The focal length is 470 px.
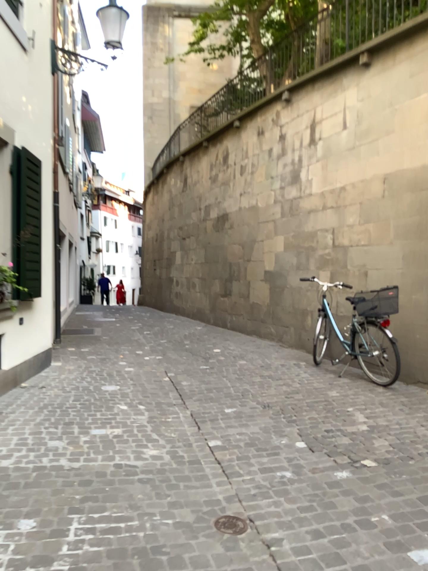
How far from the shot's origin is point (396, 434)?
354 cm

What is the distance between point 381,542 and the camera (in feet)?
7.25

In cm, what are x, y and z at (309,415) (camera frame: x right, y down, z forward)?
(83, 117, 403)

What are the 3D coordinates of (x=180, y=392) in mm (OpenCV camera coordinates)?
(-330, 1148, 4750)

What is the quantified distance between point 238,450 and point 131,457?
749 mm

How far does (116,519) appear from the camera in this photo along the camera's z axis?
233cm

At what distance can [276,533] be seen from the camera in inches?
90.6

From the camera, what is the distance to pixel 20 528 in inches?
87.1

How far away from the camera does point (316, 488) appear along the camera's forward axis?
2729 millimetres

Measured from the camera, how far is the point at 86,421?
373 cm

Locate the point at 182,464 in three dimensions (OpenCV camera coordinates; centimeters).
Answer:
(-20, 121, 307)

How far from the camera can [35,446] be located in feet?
10.5

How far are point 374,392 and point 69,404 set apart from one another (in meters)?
2.90

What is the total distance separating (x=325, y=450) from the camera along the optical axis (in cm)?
327
